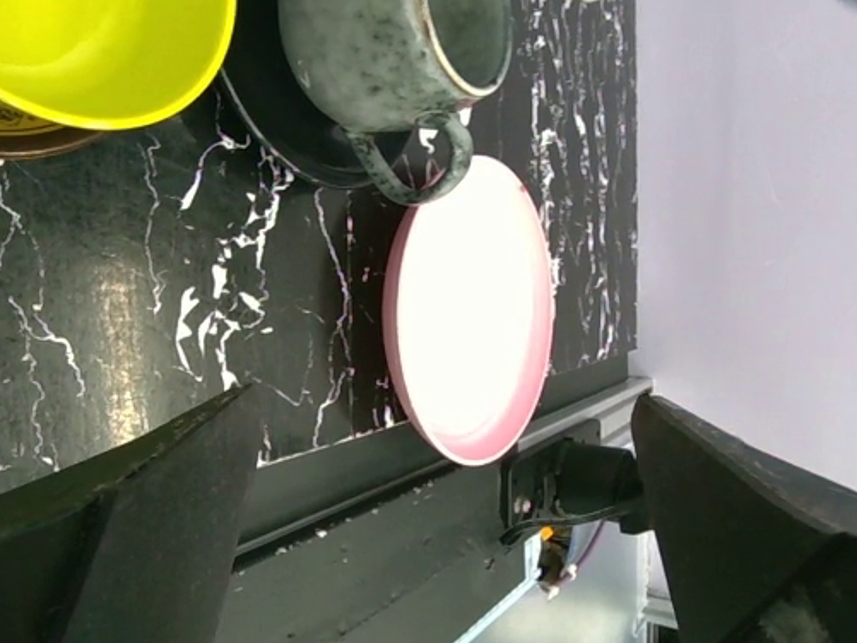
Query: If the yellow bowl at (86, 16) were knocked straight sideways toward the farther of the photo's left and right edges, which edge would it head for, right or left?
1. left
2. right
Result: 2. right
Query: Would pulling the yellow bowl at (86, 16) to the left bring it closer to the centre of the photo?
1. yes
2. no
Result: 2. no
